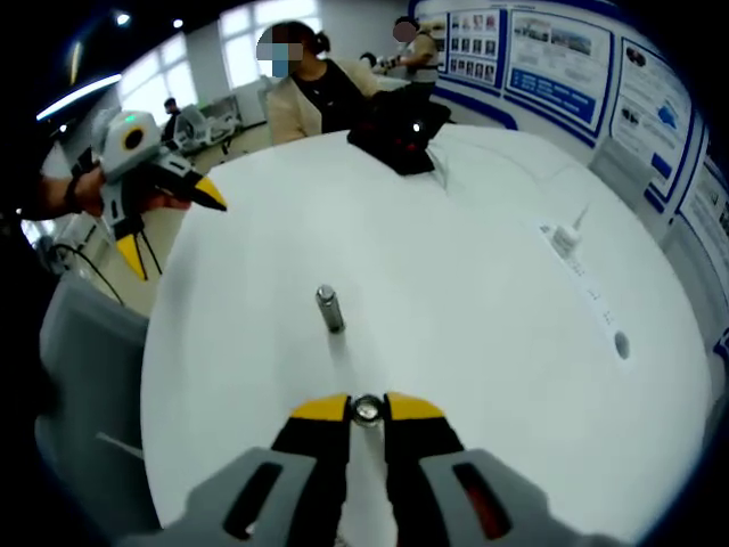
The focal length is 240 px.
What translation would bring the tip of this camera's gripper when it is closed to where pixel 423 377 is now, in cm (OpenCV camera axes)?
(4.1, 1.7, 5.8)

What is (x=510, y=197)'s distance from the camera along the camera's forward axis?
1.106 ft

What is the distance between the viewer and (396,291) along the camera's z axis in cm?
23.6

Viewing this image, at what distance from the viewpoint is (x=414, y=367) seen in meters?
0.189

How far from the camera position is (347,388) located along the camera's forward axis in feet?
0.594

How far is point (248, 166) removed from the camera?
44.7 cm

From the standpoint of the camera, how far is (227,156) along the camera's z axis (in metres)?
2.440

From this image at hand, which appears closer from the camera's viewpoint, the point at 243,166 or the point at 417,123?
the point at 417,123

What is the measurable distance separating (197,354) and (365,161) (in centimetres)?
41.0

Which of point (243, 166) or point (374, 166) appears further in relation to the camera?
point (243, 166)

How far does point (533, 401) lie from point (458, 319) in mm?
111

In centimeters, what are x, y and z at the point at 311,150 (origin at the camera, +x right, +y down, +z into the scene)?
(-12.5, -28.9, 46.0)

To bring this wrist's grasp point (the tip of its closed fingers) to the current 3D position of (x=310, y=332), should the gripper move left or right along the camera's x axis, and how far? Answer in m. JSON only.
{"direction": "left", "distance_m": 0.057}

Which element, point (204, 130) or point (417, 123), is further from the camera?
point (204, 130)

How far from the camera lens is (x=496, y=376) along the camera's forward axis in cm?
17.7

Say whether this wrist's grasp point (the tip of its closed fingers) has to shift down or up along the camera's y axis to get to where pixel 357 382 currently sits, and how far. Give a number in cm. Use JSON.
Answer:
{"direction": "down", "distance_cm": 2.0}

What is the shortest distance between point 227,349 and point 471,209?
0.355 metres

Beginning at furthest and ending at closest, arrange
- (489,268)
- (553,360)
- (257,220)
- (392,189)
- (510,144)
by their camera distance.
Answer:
(510,144) > (392,189) > (257,220) > (489,268) > (553,360)

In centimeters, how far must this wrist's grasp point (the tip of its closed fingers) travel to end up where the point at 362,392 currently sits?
6.0

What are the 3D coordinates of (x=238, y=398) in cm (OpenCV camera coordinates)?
(-11.6, 10.3, 17.3)

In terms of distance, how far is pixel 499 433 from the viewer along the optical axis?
14.7cm

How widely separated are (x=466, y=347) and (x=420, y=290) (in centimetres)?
7.3

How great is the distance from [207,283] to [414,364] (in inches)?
10.10

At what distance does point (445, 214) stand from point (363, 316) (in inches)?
7.31

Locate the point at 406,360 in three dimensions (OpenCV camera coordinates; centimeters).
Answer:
(3.2, 6.6, 19.3)

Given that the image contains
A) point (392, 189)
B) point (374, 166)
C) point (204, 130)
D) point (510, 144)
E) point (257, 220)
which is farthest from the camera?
point (204, 130)

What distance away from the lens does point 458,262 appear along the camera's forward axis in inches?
10.04
